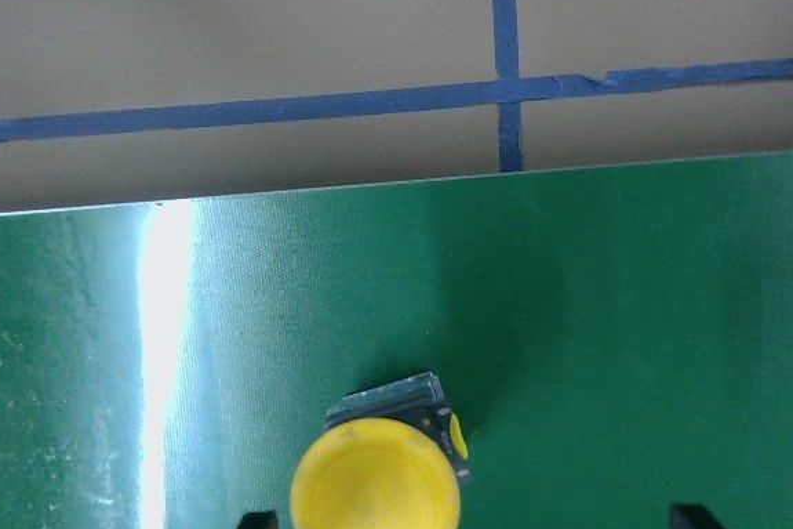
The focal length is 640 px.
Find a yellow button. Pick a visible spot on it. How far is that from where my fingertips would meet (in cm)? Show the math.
Where the fingertips would meet: at (469, 521), depth ≈ 16.0 cm
Yellow button: at (374, 491), depth ≈ 16.2 cm
Forward = object depth − fingertip depth = 16.2 − 16.0 = 0.2 cm
Right of the fingertips ≈ -2.4 cm
Down from the fingertips ≈ -0.7 cm
Total distance = √(forward² + right² + down²) = √(0.2² + (-2.4)² + (-0.7)²) = 2.5 cm
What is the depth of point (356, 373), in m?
0.22
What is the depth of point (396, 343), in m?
0.22
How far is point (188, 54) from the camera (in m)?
0.28
